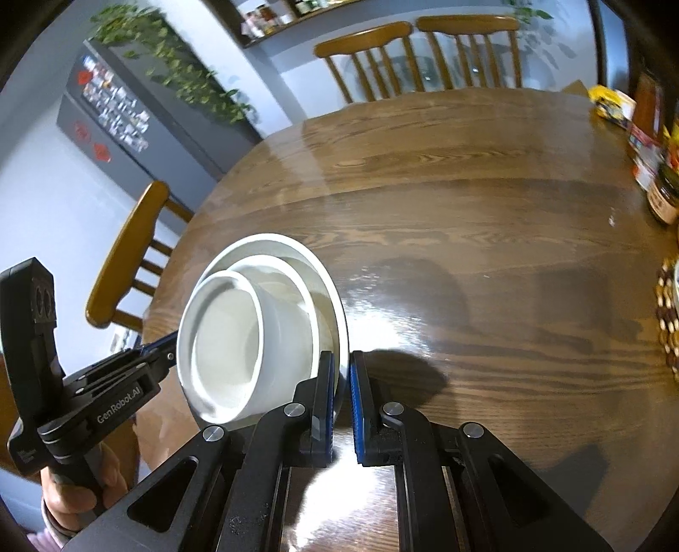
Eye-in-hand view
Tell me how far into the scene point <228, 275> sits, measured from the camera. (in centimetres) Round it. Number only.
14

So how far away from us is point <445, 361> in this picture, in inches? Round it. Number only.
8

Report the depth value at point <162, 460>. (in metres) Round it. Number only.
0.28

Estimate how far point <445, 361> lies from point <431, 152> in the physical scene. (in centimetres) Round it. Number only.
30

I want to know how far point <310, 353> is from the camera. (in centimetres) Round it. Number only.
13

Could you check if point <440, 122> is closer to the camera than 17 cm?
no

